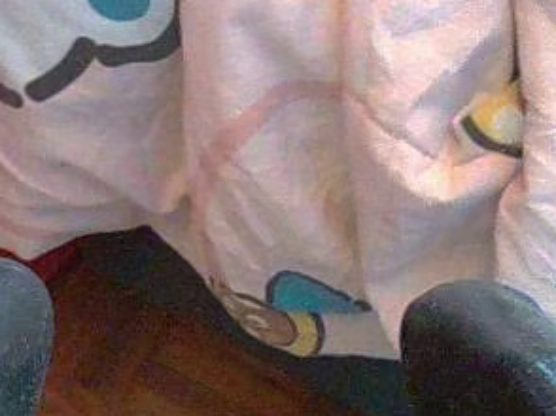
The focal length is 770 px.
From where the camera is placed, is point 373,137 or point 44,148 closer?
point 373,137

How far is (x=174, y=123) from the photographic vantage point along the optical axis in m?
0.324

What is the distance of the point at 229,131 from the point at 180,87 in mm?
32

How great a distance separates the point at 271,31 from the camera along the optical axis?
264mm

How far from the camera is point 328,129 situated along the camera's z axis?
27.5 cm

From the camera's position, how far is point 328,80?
0.871 feet

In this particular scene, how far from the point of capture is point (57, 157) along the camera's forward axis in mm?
346

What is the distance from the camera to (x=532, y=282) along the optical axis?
0.245 m

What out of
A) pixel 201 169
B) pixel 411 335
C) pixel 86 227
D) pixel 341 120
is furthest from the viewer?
pixel 86 227

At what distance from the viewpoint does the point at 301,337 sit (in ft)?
1.259

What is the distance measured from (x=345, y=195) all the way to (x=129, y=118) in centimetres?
10.2

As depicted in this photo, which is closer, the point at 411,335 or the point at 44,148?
the point at 411,335

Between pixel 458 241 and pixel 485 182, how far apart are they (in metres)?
0.026

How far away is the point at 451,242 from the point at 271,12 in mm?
97

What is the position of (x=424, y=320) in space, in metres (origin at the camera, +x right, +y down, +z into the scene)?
(0.018, 0.015, 0.101)

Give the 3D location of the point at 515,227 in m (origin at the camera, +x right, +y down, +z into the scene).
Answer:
(0.070, 0.006, 0.239)

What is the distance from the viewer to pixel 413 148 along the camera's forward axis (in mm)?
249

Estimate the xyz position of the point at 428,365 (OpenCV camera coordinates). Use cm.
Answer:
(1.9, 2.0, 9.9)

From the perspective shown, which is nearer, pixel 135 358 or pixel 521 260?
pixel 521 260

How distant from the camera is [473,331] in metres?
0.089

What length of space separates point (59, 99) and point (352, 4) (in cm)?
14.0

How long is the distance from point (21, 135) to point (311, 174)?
0.140m

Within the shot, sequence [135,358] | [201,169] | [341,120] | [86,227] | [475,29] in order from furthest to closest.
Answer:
[135,358] > [86,227] > [201,169] > [341,120] > [475,29]
